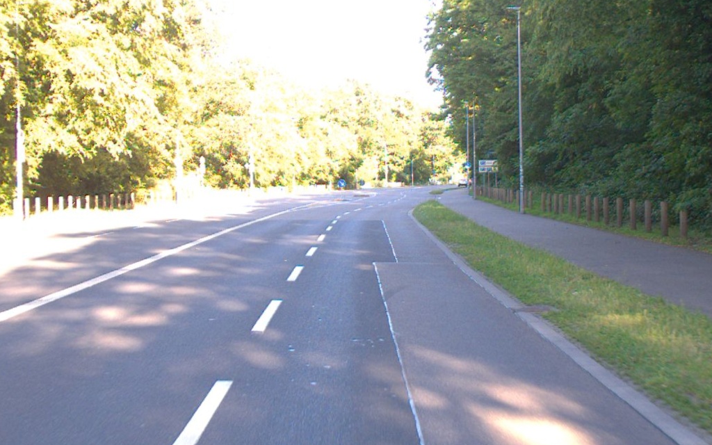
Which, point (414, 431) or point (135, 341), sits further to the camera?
point (135, 341)

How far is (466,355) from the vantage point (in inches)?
407

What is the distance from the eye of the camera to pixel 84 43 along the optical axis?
1926 inches

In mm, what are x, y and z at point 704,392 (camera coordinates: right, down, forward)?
(2566, 1189, 8287)

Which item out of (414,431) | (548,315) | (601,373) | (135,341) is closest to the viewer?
(414,431)

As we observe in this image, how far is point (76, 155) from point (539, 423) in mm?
46637

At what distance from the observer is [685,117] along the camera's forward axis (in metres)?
25.0

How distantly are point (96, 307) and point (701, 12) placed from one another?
51.8 ft

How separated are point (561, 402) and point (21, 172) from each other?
41.0 meters

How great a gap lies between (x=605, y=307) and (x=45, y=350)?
6.69 m

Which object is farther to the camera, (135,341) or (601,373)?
(135,341)

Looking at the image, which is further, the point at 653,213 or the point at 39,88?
the point at 39,88

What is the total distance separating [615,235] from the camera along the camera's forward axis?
30303 mm

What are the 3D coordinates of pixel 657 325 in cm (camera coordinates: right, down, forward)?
(291, 94, 1087)

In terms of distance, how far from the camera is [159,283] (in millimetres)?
17684

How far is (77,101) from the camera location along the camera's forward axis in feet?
168

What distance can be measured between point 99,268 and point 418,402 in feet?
42.7

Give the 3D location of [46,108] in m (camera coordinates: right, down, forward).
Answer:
(-14.00, -4.95, 50.85)

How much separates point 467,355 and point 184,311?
15.2 feet

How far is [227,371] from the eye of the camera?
30.7 feet

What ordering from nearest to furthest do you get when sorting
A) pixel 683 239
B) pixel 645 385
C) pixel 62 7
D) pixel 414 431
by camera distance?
1. pixel 414 431
2. pixel 645 385
3. pixel 683 239
4. pixel 62 7

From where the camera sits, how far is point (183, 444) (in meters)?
6.70

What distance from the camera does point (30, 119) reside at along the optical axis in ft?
170
